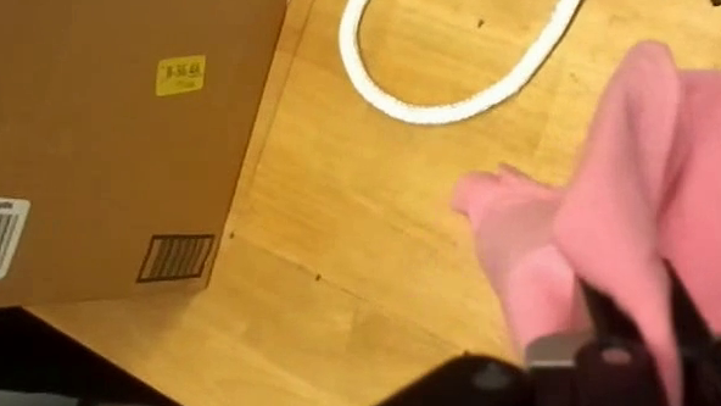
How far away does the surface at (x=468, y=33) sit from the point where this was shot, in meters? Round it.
Somewhere near 0.66 meters.

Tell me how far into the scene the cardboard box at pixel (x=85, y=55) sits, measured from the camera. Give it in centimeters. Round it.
About 56 centimeters.

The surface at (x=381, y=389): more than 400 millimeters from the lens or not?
yes

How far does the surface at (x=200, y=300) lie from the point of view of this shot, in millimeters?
755 millimeters.

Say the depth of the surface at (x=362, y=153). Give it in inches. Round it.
Somewhere near 27 inches.

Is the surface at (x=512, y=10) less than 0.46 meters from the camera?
no

